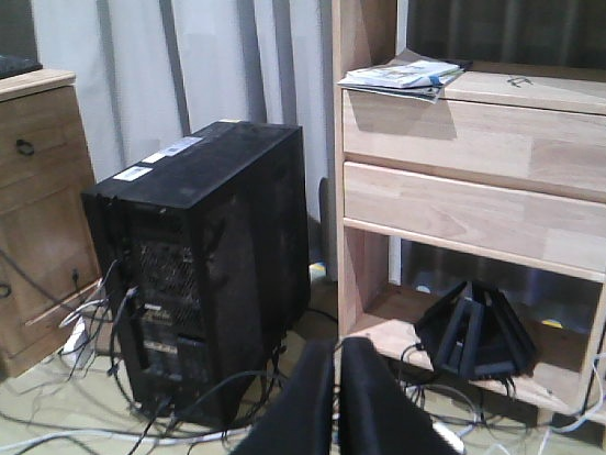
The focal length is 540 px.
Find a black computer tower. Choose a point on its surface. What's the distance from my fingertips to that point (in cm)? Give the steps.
Where the fingertips would meet: at (341, 376), depth ~ 12.0 cm
Black computer tower: at (198, 228), depth ~ 107.6 cm
Ahead = object depth - fingertip depth = 107.6 - 12.0 = 95.6 cm
Right of the fingertips ~ -28.1 cm
Down from the fingertips ~ -5.5 cm
Total distance = sqrt(ahead**2 + right**2 + down**2) = sqrt(95.6**2 + (-28.1)**2 + (-5.5)**2) = 99.8 cm
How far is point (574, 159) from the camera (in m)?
0.961
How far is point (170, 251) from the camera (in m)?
1.087
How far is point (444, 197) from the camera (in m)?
1.111
